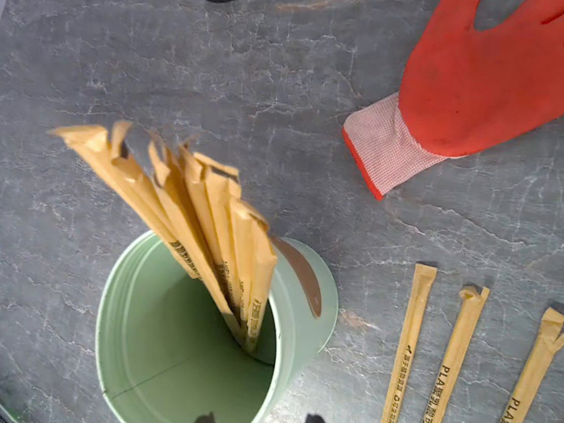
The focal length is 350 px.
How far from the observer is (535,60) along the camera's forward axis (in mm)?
262

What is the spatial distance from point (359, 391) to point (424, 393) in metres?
0.048

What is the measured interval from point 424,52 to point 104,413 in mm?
440

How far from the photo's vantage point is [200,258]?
0.155 meters

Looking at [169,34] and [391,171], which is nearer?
[391,171]

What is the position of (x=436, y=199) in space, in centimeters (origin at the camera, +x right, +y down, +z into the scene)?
(11.8, -0.8, 28.0)

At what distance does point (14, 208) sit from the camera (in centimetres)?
42.1

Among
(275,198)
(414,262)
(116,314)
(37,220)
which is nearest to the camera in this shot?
(116,314)

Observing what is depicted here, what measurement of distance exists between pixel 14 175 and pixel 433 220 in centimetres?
48.7

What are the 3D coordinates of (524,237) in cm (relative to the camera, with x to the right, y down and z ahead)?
(17.0, 1.9, 26.0)

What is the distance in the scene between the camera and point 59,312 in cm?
38.1

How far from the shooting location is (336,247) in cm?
29.7

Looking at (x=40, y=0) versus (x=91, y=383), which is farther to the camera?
(x=40, y=0)

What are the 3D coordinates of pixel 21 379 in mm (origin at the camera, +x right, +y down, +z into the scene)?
(-320, 192, 388)

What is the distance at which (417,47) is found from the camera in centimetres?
29.1

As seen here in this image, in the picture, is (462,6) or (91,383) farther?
(91,383)

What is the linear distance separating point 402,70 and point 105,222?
32.4cm

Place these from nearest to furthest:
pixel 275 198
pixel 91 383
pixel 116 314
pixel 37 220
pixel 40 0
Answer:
pixel 116 314, pixel 275 198, pixel 91 383, pixel 37 220, pixel 40 0

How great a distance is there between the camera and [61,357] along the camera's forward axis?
0.373m

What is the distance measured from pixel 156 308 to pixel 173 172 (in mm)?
128

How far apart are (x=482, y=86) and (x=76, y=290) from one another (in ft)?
1.400

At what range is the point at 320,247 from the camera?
30.0 cm

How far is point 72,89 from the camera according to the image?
1.348ft
